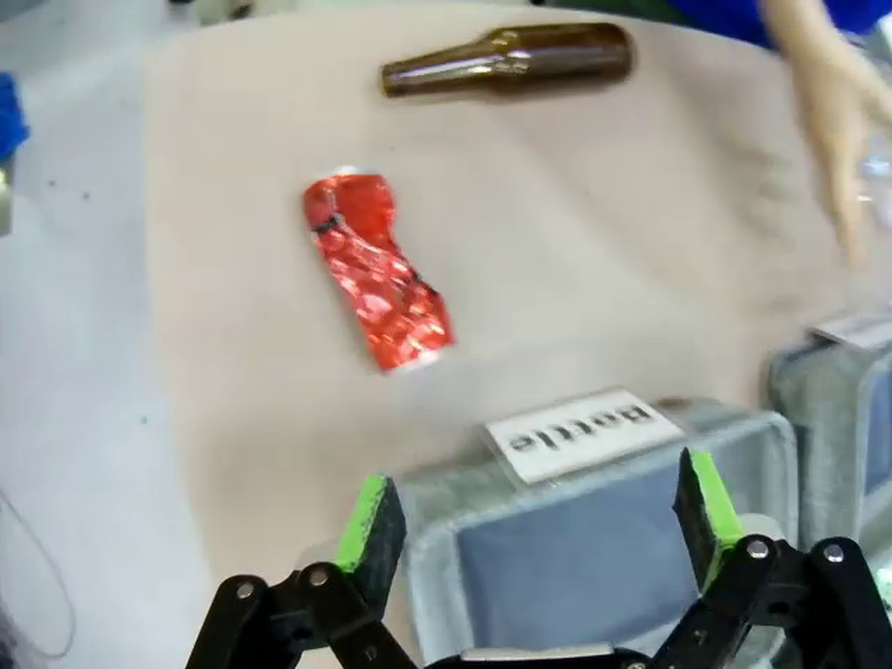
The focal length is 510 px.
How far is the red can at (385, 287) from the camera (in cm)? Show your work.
Real size ≈ 12.3 cm
Endpoints: (332, 175), (421, 361)
Apparent size = √((421 − 332)² + (361 − 175)²) = 206 px
Distance from the camera = focal length × real size ÷ apparent size = 510 × 12.3 ÷ 206 = 30.5 cm
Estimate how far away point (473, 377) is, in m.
0.343
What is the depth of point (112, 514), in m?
0.844
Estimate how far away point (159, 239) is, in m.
0.302
